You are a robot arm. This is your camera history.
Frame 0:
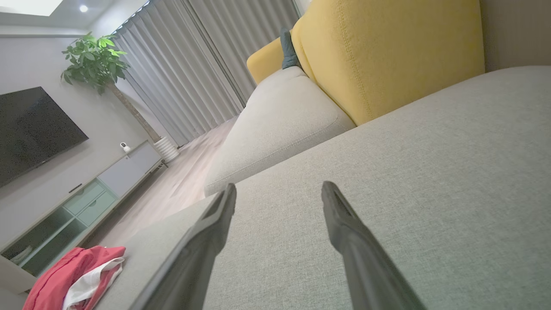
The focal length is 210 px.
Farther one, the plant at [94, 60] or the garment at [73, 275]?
the plant
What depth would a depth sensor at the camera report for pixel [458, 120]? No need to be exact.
30 centimetres
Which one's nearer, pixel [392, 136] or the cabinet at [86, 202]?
pixel [392, 136]
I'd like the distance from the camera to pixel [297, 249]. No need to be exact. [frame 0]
25 centimetres
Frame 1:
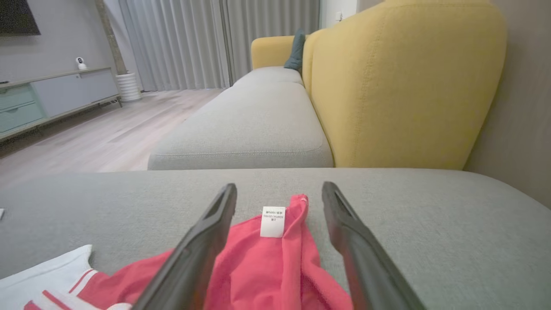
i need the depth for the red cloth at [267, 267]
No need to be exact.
20 centimetres
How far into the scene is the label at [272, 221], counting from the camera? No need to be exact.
23 centimetres
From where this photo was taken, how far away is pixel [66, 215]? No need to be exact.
32 centimetres
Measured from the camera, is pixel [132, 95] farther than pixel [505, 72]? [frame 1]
yes
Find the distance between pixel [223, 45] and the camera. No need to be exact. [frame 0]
339 centimetres
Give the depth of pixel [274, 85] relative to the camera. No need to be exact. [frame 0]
166 centimetres
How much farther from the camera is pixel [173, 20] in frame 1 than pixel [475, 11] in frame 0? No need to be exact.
276 centimetres
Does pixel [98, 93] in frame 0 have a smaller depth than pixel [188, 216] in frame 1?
no
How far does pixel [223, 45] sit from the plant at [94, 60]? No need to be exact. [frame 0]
179 centimetres
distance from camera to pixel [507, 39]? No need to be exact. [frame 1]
39 centimetres
